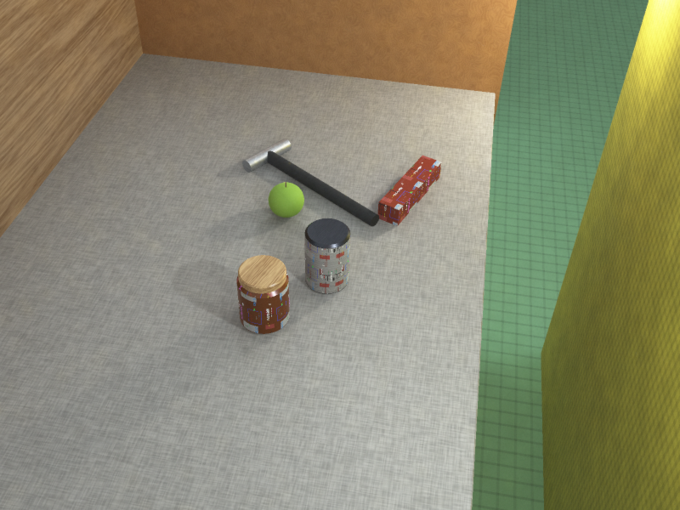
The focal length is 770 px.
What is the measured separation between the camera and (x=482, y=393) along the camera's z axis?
2.253 m

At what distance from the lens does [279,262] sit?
3.923 ft

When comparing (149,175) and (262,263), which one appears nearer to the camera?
(262,263)

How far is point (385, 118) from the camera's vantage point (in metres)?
1.704

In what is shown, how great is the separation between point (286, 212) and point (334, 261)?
0.207m

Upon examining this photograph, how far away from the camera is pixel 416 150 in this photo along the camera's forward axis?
63.56 inches

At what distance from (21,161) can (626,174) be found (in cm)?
119.1

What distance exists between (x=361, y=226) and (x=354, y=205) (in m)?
0.043

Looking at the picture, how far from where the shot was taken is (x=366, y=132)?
1.662 meters

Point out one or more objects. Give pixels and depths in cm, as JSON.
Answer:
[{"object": "can", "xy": [327, 255], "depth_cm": 123.2}, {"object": "box", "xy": [409, 190], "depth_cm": 144.7}, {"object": "hammer", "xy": [308, 180], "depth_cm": 149.3}, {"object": "jar", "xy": [263, 294], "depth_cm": 116.5}]

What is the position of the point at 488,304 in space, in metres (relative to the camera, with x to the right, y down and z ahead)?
(0.484, 0.162, 2.522)

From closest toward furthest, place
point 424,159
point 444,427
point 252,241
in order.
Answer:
point 444,427, point 252,241, point 424,159

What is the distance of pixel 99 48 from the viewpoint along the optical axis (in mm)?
1662

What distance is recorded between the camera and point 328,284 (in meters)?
1.276

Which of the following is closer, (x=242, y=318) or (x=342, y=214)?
(x=242, y=318)

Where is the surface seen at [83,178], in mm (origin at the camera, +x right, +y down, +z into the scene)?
(-503, -151, 1516)

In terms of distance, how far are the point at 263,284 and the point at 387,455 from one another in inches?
12.14

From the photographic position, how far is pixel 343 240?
1232mm
